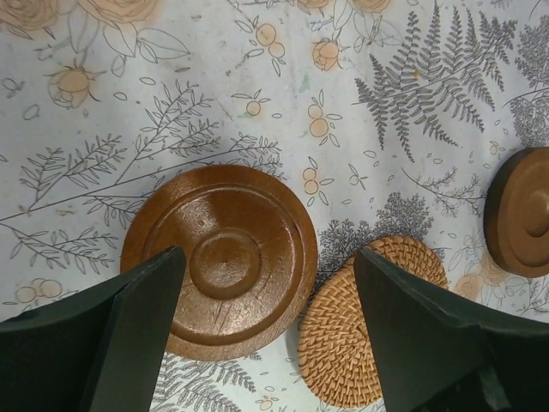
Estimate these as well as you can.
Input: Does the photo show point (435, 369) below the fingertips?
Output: Yes.
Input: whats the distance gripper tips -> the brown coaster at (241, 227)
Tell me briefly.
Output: About 4.0 cm from the brown coaster at (241, 227).
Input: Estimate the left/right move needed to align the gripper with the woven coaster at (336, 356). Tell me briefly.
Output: 4.2 cm right, approximately.
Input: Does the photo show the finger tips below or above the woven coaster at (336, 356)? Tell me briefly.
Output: In the photo, the finger tips are above the woven coaster at (336, 356).
